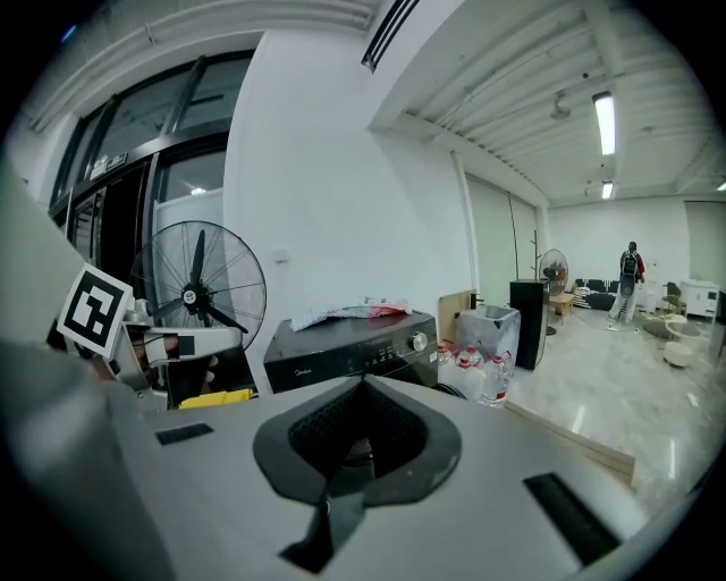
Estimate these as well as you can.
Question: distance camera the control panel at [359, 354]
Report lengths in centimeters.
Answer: 48.7

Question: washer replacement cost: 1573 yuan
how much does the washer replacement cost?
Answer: the washer replacement costs 1573 yuan.

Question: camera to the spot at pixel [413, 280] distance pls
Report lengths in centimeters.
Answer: 143.8

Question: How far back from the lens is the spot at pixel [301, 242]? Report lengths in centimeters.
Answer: 108.9

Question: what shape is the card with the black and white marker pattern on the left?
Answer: it's a flat square, tilted at an angle.

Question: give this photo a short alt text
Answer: fisheye view of a bright white room

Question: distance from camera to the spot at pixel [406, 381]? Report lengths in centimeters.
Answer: 55.8

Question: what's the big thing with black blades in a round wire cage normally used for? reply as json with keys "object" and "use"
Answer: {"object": "fan", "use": "moving air to cool a room"}

